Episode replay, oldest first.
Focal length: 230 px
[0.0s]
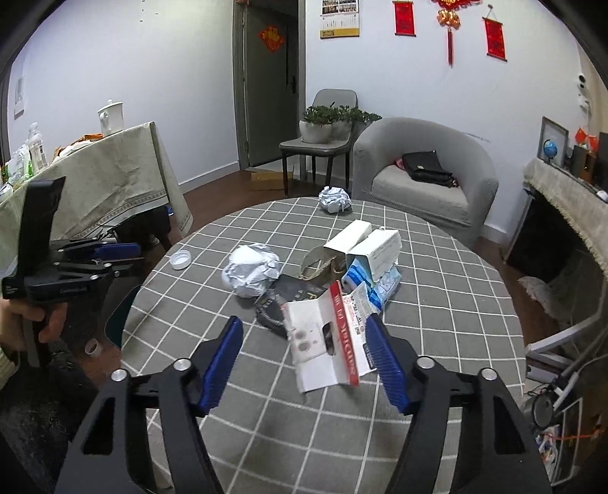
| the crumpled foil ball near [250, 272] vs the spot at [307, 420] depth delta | 8 cm |
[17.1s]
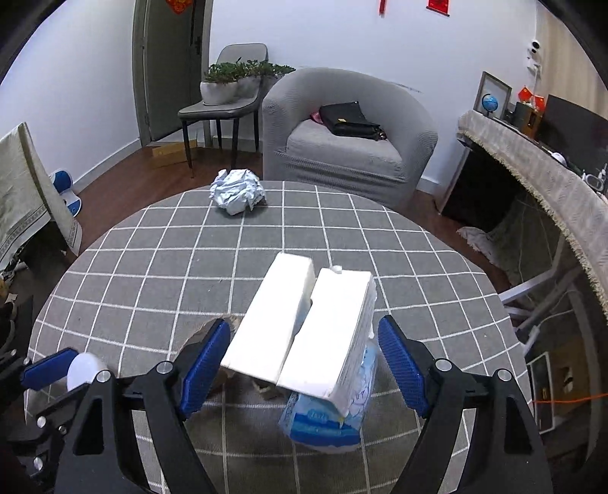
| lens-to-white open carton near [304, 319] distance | 12 cm |
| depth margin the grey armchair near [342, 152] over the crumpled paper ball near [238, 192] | 64 cm |
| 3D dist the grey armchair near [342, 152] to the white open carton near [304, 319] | 88 cm |
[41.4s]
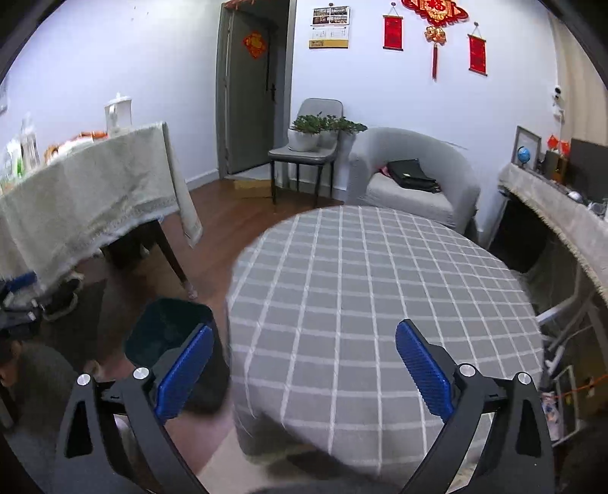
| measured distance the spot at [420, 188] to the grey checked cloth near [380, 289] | 113 cm |
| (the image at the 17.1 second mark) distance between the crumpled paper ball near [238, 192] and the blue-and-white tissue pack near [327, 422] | 20 cm |
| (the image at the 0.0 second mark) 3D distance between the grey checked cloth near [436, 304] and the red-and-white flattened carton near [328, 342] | 14 cm |
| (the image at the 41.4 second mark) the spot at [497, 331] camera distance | 22 cm |
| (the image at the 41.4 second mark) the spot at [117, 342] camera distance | 69 cm |
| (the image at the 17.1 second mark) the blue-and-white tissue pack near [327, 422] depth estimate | 8 cm |
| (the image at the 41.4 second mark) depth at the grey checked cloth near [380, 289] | 29 cm |
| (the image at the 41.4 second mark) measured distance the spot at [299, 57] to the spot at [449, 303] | 201 cm |
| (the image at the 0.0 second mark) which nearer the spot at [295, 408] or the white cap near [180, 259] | the spot at [295, 408] |
